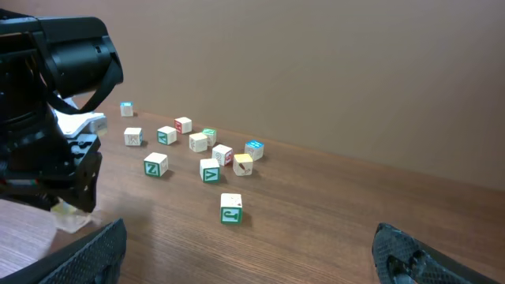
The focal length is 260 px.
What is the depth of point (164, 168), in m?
0.458
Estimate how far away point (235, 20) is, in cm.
56.9
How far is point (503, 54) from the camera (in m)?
0.452
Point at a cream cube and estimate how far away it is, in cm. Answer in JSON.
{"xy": [132, 132], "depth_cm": 53.6}
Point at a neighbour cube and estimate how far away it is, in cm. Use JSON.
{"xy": [209, 165], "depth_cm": 44.4}
